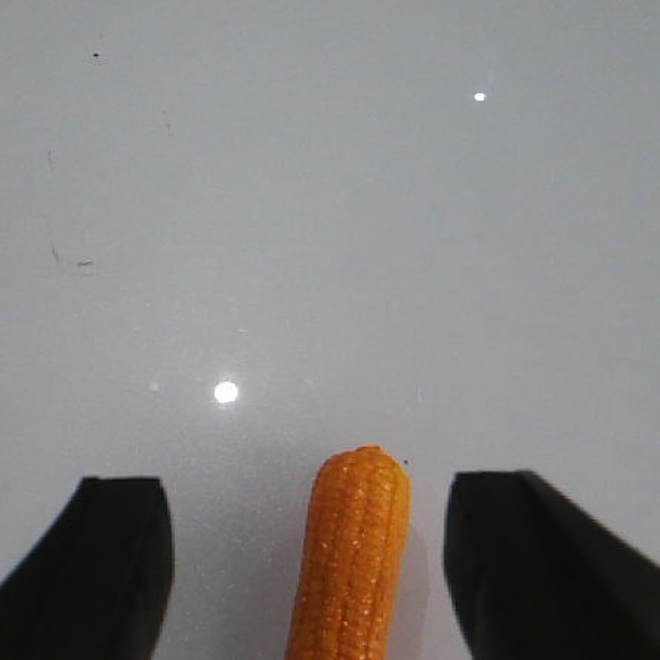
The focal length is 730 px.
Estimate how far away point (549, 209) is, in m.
0.46
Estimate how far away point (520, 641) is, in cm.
8.8
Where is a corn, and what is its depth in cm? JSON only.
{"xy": [360, 503], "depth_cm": 30.9}
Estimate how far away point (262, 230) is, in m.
0.47
